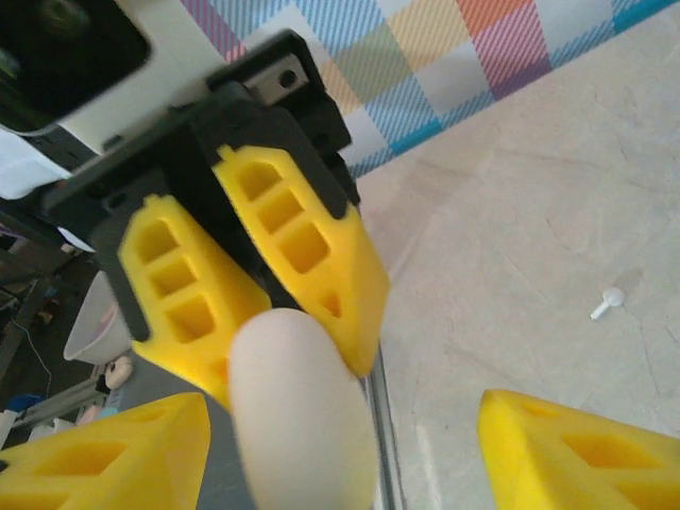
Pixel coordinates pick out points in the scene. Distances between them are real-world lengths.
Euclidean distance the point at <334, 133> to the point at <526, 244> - 0.35 metres
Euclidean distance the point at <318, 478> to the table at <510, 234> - 0.43 metres
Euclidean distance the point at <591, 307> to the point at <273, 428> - 0.38 metres
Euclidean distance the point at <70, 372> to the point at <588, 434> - 3.02 metres
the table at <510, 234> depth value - 0.45 metres
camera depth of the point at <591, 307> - 0.37 metres
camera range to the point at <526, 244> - 0.44 metres
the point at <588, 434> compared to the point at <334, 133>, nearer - The point at <588, 434>
